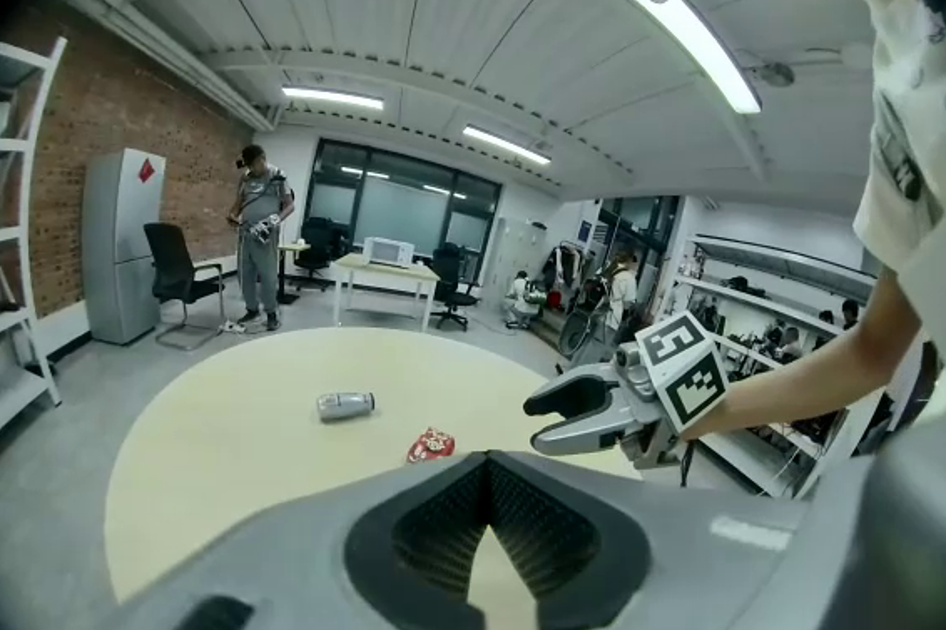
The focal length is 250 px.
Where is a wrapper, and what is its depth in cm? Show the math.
Pixel: (430, 445)
Endpoints: (411, 447), (454, 440)
Apparent span = √((454 - 411)² + (447 - 440)²) = 44 px
Physical span ≈ 7.2 cm
Depth = focal length × physical span / apparent span = 250 × 7.2 / 44 = 40.9 cm
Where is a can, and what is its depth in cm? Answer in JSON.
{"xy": [345, 405], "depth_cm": 41.1}
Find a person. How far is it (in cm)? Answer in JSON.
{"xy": [259, 241], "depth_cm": 175.0}
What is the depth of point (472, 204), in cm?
463.8
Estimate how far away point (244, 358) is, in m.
0.467
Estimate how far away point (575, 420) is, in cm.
22.1
